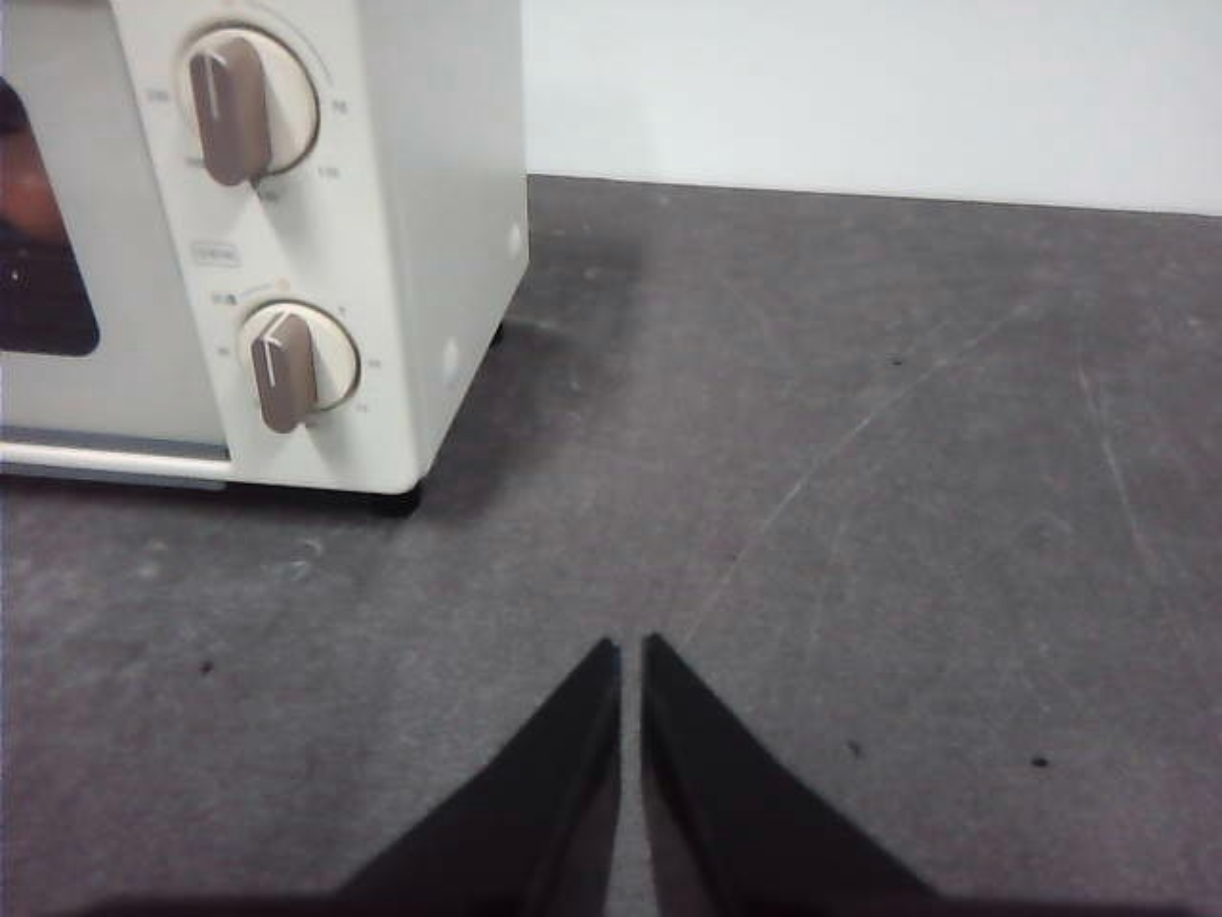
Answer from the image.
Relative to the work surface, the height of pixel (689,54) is 9.3cm.
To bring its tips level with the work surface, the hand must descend 11.3cm.
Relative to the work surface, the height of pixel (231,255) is 10.9cm.
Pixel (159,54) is 16.2cm above the work surface.
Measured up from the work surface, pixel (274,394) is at 7.6cm.
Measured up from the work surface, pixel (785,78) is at 8.1cm.
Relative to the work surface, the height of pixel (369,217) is 12.4cm.
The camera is 20.7cm above the work surface.
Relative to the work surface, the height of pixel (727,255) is 0.0cm.
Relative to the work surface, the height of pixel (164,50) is 16.3cm.
